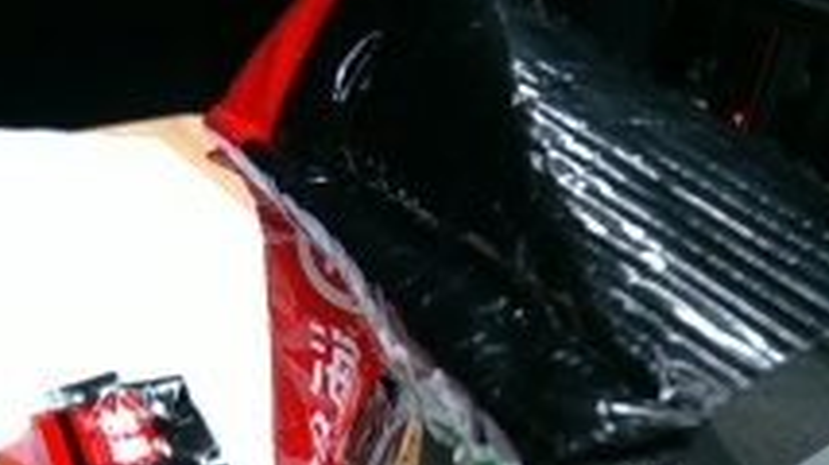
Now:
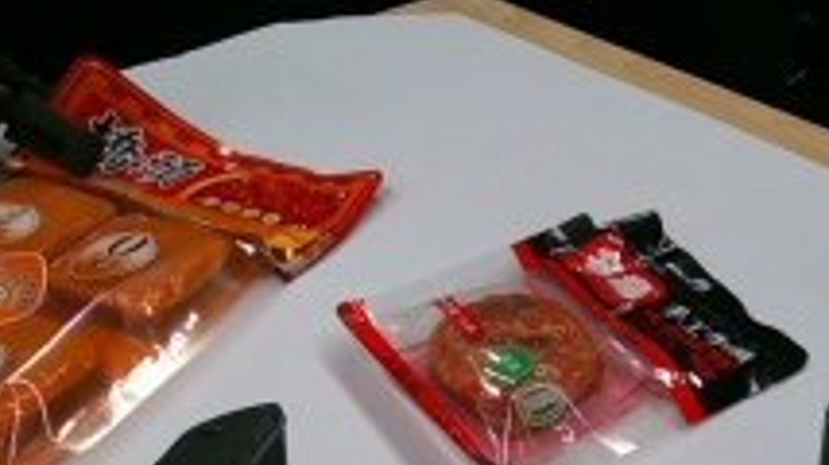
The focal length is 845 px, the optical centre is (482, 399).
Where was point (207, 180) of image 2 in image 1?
out of view
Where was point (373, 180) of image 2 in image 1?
out of view
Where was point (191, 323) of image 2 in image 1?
out of view
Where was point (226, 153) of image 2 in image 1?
out of view
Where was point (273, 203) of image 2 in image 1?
out of view
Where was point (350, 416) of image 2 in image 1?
out of view
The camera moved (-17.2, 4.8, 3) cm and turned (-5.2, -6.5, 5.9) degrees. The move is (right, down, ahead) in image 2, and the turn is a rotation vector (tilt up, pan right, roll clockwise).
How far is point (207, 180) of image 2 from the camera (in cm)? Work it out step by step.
Same point in image 1: out of view, so can't triangulate
Depth by eye ≈ 42.2 cm
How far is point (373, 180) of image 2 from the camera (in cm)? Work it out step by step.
Same point in image 1: out of view, so can't triangulate
Depth by eye ≈ 41.1 cm
